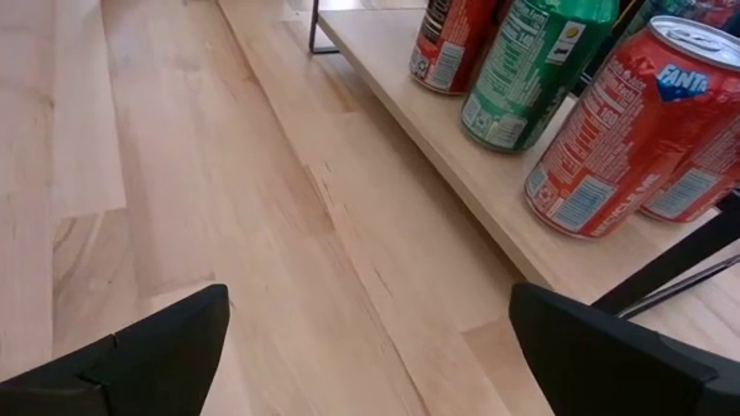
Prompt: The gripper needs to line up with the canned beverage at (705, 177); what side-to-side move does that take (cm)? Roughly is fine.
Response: 23cm to the right

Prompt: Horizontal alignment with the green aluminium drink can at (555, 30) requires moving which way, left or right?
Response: right

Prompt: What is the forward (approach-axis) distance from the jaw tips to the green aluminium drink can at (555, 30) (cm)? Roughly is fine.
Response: 18cm

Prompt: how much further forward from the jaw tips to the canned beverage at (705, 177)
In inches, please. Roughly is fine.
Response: 6in

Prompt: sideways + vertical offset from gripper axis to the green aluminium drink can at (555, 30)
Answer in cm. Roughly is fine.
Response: 12cm to the right; 8cm up

